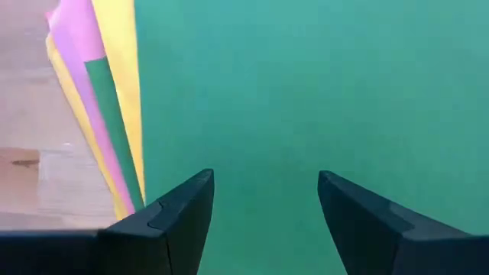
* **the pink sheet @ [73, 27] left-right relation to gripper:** left
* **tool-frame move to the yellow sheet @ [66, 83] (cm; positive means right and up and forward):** (-13, 3, 7)
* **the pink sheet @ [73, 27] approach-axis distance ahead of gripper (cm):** 9
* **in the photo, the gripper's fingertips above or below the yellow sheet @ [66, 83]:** below
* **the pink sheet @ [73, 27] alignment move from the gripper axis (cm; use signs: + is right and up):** (-13, 7)
